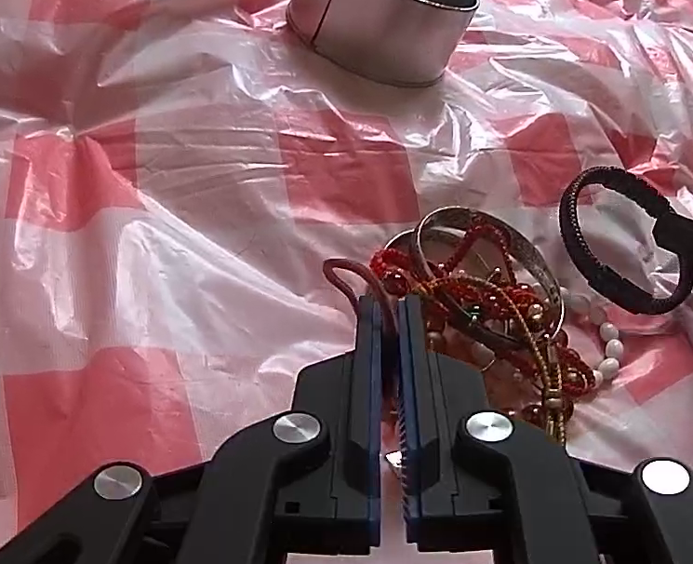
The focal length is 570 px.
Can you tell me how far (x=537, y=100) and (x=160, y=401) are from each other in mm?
262

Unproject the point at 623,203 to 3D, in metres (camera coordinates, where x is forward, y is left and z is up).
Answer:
(0.294, -0.155, 0.039)

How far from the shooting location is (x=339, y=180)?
9.06 inches

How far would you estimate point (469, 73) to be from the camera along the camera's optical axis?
1.044ft

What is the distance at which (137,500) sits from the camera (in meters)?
0.069

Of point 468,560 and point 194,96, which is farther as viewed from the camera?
point 194,96

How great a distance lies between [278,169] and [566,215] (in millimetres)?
134

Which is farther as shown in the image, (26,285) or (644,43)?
(644,43)

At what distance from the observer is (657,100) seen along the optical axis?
366 mm

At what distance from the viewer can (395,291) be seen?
20.1cm

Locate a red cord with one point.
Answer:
[342,275]

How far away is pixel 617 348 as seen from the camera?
22.3 centimetres

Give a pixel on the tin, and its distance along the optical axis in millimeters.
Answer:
(382, 6), 253 millimeters

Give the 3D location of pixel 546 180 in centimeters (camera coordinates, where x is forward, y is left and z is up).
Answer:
(27.5, -10.1, 5.0)

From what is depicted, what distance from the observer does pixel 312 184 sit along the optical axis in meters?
0.224

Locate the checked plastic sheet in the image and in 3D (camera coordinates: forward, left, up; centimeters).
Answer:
(10, 86), at (19.4, 13.8, 7.2)

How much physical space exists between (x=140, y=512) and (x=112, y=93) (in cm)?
19.7

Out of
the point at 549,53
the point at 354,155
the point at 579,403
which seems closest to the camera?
the point at 579,403

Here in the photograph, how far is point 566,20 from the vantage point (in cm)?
43.4

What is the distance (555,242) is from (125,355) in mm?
197
